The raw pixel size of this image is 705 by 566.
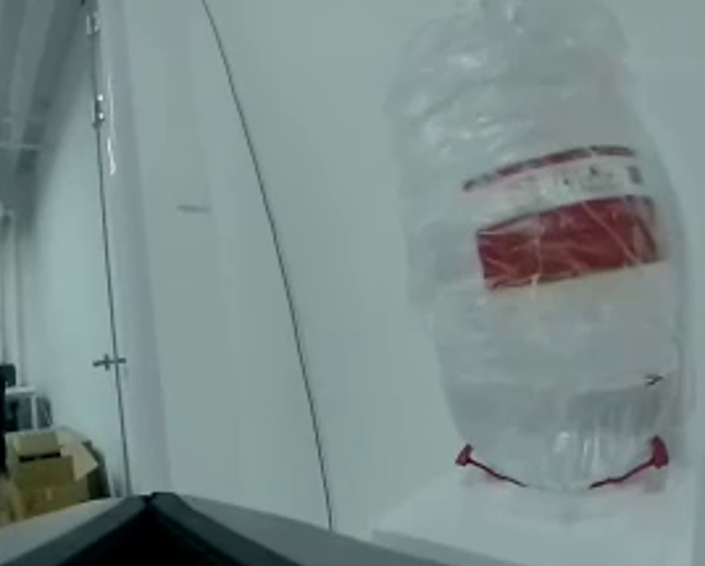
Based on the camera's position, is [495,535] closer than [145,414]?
Yes

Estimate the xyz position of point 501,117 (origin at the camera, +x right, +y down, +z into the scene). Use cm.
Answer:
(13.5, -13.9, 36.0)

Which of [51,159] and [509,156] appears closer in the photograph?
[509,156]

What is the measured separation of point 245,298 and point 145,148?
492 millimetres

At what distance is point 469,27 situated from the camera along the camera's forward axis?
35.4cm

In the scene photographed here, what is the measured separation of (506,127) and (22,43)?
11.039 feet

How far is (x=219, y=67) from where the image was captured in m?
1.009

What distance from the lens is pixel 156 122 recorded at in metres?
0.979

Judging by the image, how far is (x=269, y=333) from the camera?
36.14 inches

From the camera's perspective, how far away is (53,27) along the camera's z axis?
6.739 ft

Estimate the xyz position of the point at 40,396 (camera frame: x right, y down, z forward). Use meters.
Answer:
(-2.718, 1.069, 2.733)

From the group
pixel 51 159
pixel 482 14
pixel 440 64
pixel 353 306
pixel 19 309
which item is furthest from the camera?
pixel 19 309

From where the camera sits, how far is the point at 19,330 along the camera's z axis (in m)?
3.022

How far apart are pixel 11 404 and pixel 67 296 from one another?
5.676ft

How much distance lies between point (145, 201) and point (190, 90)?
428 millimetres

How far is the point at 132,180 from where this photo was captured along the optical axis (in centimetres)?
89.2

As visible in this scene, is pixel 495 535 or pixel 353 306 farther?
pixel 353 306

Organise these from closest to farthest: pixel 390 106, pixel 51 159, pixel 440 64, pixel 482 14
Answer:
pixel 482 14, pixel 440 64, pixel 390 106, pixel 51 159

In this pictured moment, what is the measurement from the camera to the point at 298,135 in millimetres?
852

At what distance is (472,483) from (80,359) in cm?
220.5

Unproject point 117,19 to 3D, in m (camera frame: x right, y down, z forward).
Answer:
(-0.626, -0.838, 0.949)

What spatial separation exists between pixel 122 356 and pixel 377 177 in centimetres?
68.4

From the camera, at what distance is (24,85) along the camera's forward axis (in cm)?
229.7
